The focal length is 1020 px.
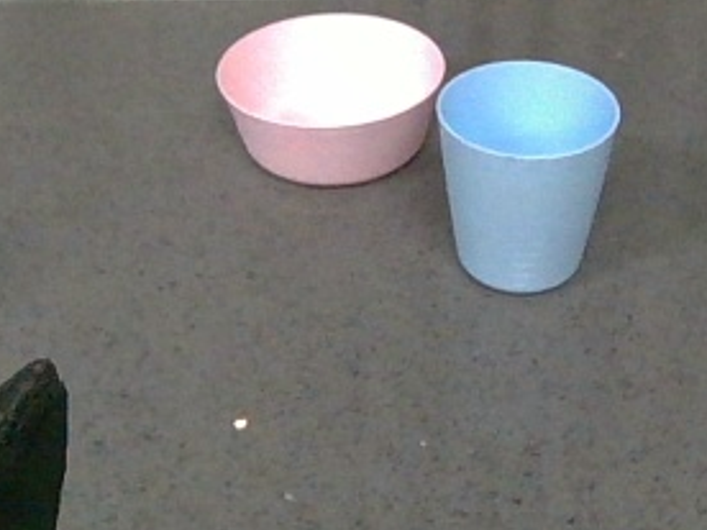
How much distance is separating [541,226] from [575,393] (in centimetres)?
6.8

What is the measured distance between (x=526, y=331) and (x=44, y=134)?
0.975 ft

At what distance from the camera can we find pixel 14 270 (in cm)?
47.8

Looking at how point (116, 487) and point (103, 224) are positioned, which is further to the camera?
point (103, 224)

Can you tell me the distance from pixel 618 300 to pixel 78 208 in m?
0.264

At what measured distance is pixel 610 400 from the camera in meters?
0.399

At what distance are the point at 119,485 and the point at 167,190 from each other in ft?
0.602

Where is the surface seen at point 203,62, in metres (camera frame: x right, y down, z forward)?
(-0.092, -0.125, 0.623)

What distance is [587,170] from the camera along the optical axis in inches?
15.77

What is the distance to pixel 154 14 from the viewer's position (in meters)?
0.677

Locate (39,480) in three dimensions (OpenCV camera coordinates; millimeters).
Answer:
(-28, 19, 96)

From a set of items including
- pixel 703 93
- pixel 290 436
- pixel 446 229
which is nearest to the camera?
pixel 290 436

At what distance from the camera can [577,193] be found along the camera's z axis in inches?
16.05

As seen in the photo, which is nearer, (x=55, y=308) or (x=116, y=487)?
(x=116, y=487)

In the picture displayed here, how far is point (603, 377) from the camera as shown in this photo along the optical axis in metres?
0.408

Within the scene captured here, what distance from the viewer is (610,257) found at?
18.30 inches

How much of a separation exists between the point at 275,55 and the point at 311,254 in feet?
0.481

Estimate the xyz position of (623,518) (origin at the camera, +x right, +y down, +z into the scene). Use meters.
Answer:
(0.094, 0.087, 0.358)

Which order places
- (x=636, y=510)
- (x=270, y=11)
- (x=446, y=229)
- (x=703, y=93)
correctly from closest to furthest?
1. (x=636, y=510)
2. (x=446, y=229)
3. (x=703, y=93)
4. (x=270, y=11)

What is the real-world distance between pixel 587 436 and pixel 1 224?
29.7 centimetres

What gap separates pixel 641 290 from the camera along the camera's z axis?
447mm

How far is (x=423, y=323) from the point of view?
437 mm

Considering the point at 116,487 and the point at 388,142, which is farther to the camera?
the point at 388,142
